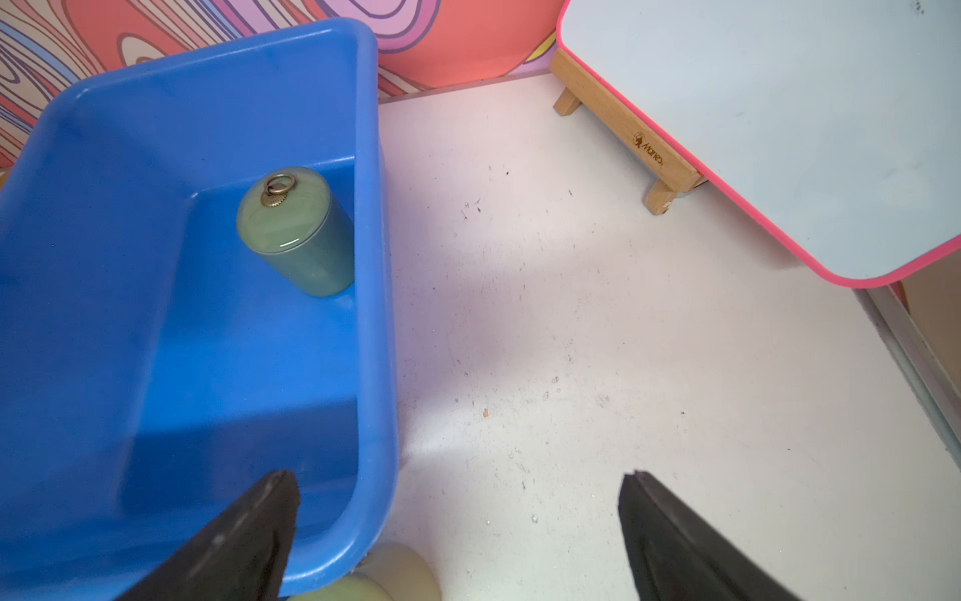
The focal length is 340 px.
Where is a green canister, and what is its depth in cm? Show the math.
Pixel: (295, 226)
Endpoints: (271, 265), (336, 200)
Size in pixels = √((336 - 271)² + (265 - 200)²) = 92 px
Actual size ≈ 7.6 cm
Distance = focal length × actual size / size in pixels = 340 × 7.6 / 92 = 28.1 cm
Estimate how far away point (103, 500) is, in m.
0.277
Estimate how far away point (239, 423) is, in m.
0.298
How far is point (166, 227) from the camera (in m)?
0.384
